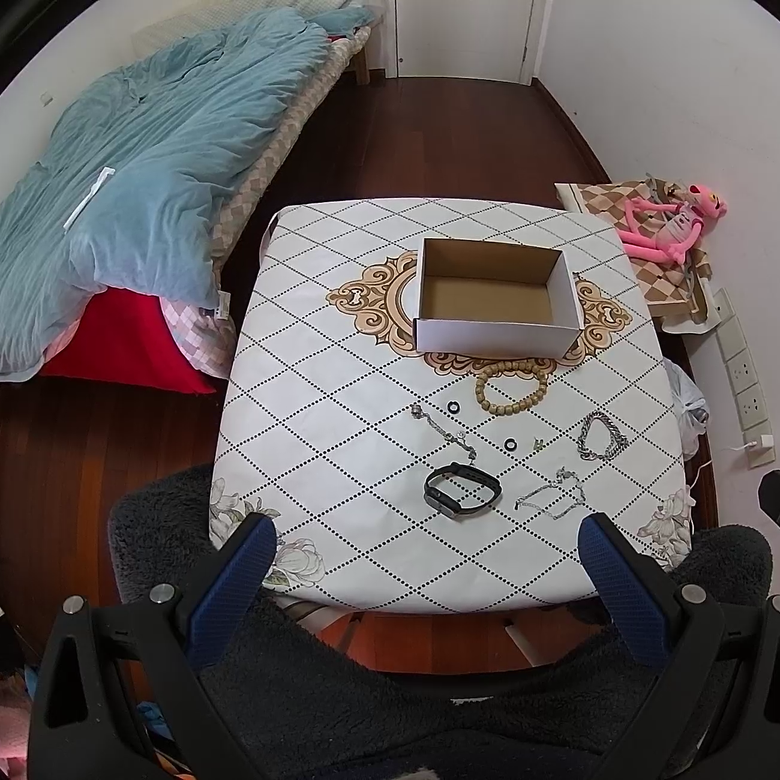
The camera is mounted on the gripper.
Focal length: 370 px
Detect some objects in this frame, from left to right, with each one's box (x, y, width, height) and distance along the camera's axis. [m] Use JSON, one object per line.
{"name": "white cardboard box", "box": [413, 238, 171, 121], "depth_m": 0.453}
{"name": "black fitness tracker", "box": [424, 463, 78, 55], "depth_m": 0.340}
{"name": "wooden bead bracelet", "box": [475, 361, 73, 55], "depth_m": 0.414}
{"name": "pink panther plush toy", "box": [618, 185, 109, 81], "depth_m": 0.625}
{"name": "white plastic bag", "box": [663, 358, 46, 102], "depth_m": 0.694}
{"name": "white power outlet", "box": [712, 287, 23, 35], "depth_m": 0.673}

